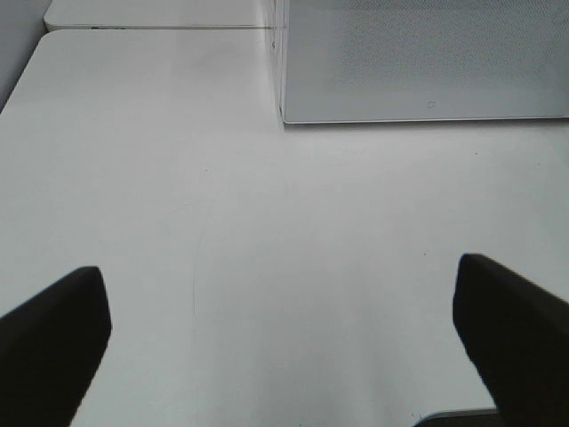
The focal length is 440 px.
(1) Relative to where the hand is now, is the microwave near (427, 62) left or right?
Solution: My answer: right.
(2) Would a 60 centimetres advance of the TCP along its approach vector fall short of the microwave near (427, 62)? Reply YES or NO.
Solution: NO
